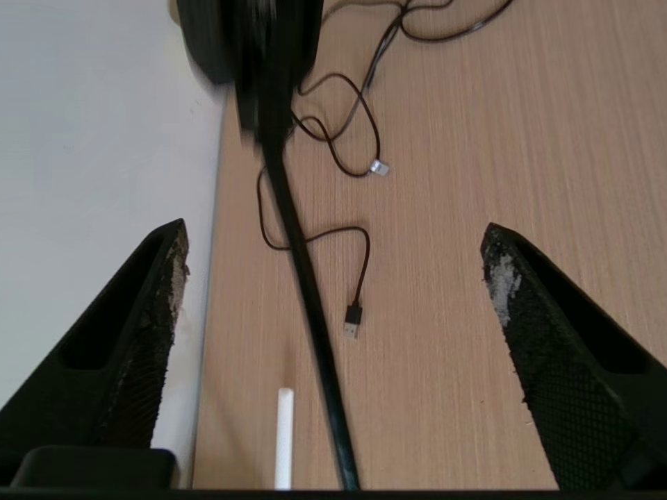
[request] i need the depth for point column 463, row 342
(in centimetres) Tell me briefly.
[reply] In camera coordinates, point column 463, row 342 has a depth of 34.1 centimetres.
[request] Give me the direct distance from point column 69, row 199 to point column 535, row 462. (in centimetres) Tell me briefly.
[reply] Going straight from point column 69, row 199 to point column 535, row 462 covers 40.7 centimetres.
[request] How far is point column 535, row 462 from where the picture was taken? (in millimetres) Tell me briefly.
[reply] The depth of point column 535, row 462 is 300 millimetres.
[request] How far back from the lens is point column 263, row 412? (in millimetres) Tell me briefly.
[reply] The estimated depth of point column 263, row 412 from the camera is 416 millimetres.
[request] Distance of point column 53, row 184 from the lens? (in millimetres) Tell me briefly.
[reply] The estimated depth of point column 53, row 184 from the camera is 360 millimetres.
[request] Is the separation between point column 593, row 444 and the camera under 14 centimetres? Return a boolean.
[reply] true
